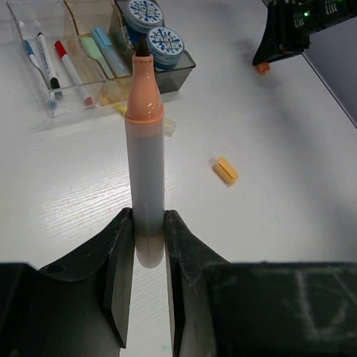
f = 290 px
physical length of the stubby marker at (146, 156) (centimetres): 9.6
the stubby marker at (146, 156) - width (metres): 0.015
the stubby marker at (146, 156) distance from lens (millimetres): 114
